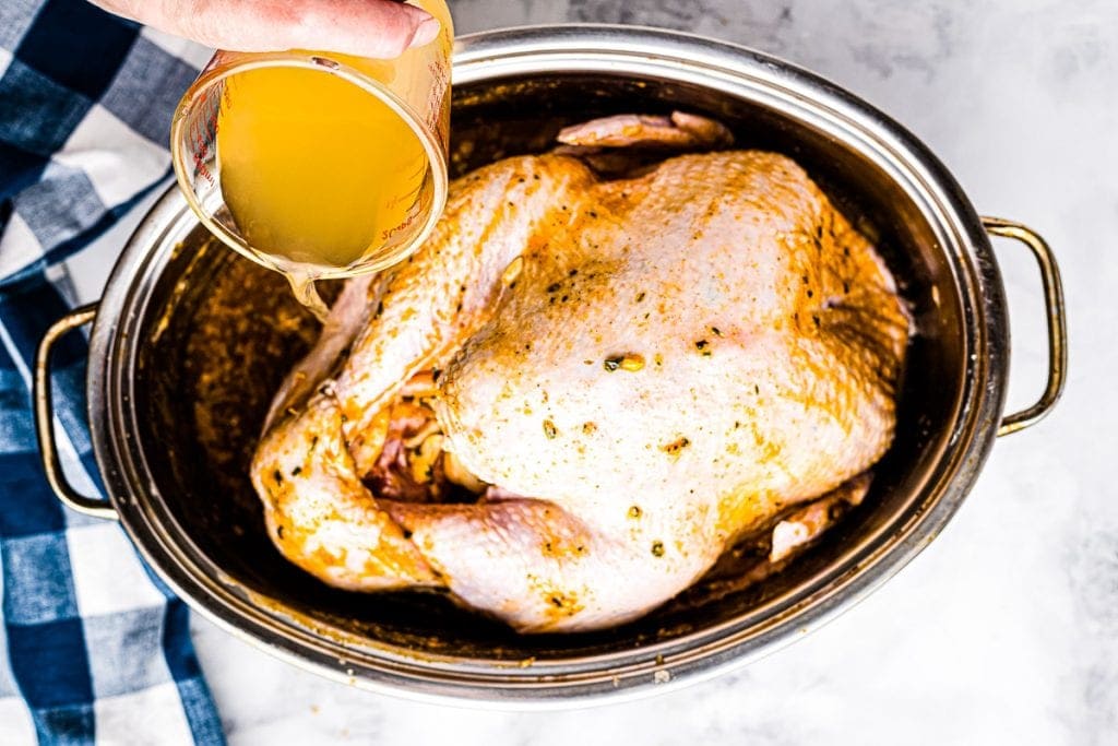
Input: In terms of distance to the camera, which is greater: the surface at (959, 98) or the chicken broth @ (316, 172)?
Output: The surface at (959, 98)
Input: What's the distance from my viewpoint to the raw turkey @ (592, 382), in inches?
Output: 25.4 in
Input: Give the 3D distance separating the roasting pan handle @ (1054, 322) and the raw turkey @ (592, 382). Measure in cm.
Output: 21.9 cm
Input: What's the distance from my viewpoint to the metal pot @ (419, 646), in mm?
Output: 697 mm
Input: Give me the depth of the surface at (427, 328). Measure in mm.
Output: 689 mm
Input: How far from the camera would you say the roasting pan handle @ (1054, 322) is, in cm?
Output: 68.0 cm
